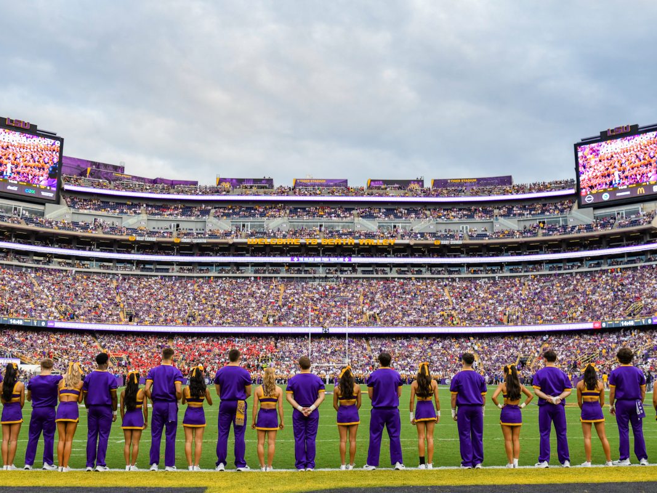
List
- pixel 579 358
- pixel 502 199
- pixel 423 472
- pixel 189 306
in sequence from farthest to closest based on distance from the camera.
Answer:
pixel 502 199 > pixel 189 306 > pixel 579 358 > pixel 423 472

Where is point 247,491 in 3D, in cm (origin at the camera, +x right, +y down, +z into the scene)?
(-104, 313, 774)

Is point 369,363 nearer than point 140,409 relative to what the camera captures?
No

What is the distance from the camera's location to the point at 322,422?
2258 cm

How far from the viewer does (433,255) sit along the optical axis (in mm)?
70351

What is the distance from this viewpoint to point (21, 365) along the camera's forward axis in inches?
1602

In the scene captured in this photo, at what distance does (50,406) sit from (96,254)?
188ft

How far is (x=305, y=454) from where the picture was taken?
10.5 metres

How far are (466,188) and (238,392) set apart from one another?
70879 millimetres

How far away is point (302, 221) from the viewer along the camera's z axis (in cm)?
7364

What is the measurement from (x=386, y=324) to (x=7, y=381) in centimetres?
5044

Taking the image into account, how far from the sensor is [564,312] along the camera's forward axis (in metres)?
58.0

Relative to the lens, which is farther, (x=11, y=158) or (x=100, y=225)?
(x=100, y=225)

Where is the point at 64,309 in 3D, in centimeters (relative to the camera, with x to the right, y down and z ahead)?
(-2486, 594, 5672)

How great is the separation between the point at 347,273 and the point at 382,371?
188ft

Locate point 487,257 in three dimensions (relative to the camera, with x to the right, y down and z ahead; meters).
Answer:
(17.70, 1.20, 68.01)

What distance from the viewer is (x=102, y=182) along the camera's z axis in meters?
74.7

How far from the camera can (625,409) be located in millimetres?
10987

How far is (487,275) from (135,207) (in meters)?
42.5

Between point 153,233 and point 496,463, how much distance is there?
6136 centimetres

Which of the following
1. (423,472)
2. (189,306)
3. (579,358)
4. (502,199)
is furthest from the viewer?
(502,199)

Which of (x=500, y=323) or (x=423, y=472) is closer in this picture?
(x=423, y=472)

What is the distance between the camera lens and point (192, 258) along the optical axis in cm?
6768
